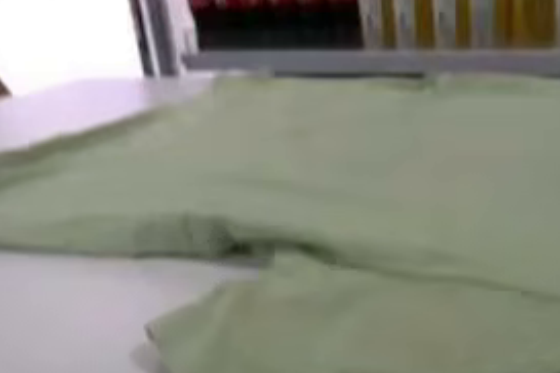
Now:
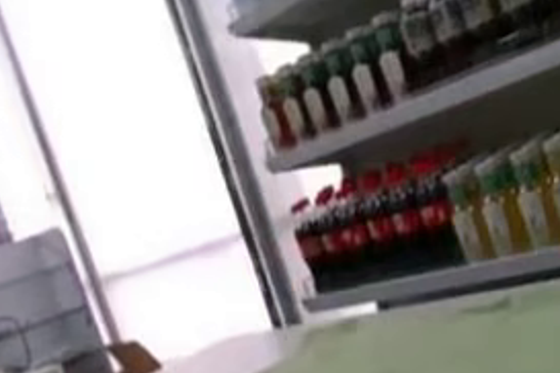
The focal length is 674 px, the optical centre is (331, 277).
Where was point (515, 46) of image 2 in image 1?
out of view
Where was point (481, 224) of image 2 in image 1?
[387, 8]
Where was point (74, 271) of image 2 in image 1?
out of view
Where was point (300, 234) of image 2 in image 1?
out of view
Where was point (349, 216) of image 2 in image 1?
out of view
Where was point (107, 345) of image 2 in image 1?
out of view
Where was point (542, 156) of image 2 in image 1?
out of view
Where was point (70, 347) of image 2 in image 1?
out of view
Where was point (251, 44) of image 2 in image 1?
out of view
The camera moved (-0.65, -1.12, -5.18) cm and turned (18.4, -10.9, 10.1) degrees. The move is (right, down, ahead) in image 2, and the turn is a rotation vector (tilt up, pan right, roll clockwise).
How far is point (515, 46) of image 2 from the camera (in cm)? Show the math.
Same point in image 1: out of view, so can't triangulate
Depth by eye ~ 124.6 cm
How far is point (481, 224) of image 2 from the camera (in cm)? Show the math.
Same point in image 1: (387, 8)
Lens distortion: small
Corrected for the turn = (387, 8) rotated by (-18.4, 10.9, -10.1) degrees = (483, 217)
Shift in y = 217 - 224 = -7 px, too small to triangulate
Depth by eye ~ 135.1 cm
